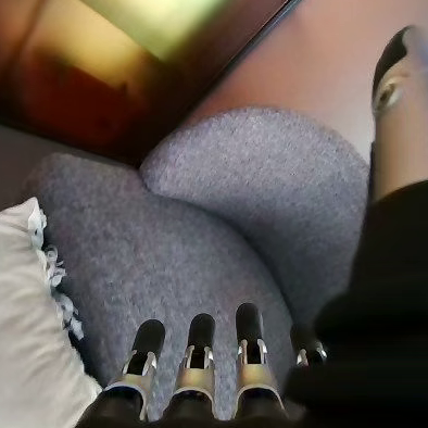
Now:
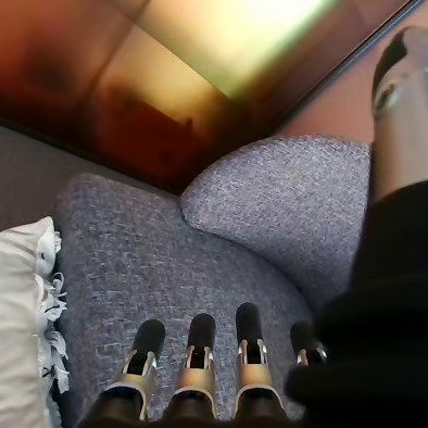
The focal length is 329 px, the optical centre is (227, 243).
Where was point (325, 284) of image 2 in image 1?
[270, 233]
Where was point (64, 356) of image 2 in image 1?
[74, 312]
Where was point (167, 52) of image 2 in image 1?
[95, 15]
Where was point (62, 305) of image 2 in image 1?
[62, 272]
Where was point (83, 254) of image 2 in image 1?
[73, 227]
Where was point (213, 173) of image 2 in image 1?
[169, 144]
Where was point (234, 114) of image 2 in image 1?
[168, 77]
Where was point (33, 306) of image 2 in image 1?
[41, 275]
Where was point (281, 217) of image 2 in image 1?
[230, 179]
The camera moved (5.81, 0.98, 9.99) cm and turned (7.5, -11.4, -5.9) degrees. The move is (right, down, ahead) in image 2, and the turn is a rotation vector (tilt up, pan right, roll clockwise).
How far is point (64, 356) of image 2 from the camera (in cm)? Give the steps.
Same point in image 1: (74, 312)
Lens distortion: small
Without the rotation = (74, 312) rotated by (-7.5, 11.4, 5.9) degrees = (136, 339)
Parallax in x = 136 − 64 = 72 px
Pixels from centre = 136 − 227 = -91 px
Depth = (focal length × move right − pixels from centre × move ahead) ÷ parallax = (329 × 5.81 − (-91) × 9.99) ÷ 72 = (1911.49 − (-909.09)) ÷ 72 = 2820.58 ÷ 72 = 39.2 cm
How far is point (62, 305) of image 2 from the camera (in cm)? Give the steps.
Same point in image 1: (62, 272)
Lens distortion: small
Without the rotation = (62, 272) rotated by (-7.5, 11.4, 5.9) degrees = (131, 299)
Parallax in x = 131 − 62 = 69 px
Pixels from centre = 131 − 227 = -96 px
Depth = (focal length × move right − pixels from centre × move ahead) ÷ parallax = (329 × 5.81 − (-96) × 9.99) ÷ 69 = (1911.49 − (-959.04)) ÷ 69 = 2870.53 ÷ 69 = 41.6 cm
